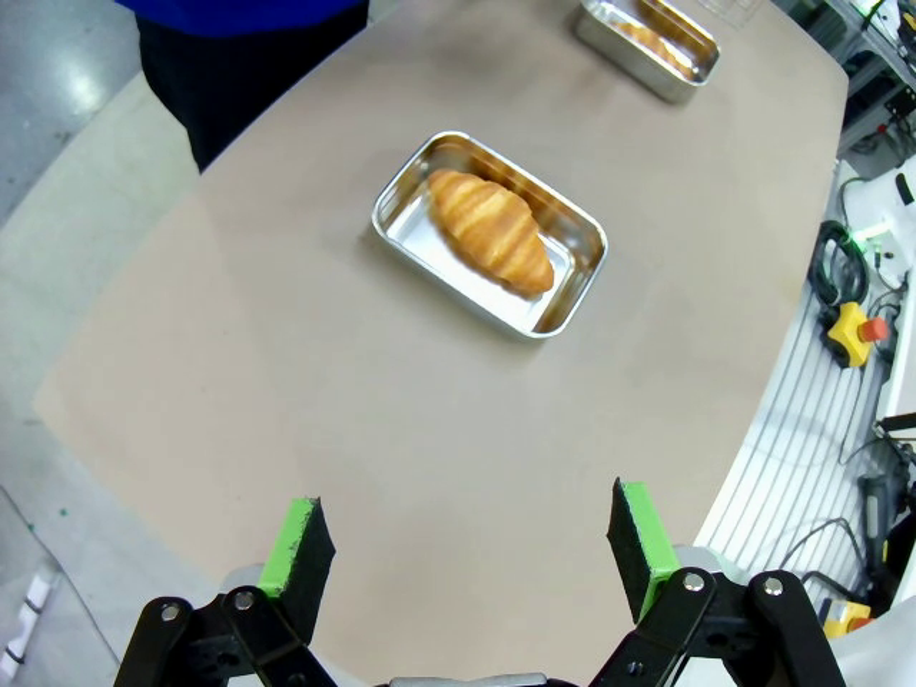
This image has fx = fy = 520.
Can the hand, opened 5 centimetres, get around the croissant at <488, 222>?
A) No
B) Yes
A
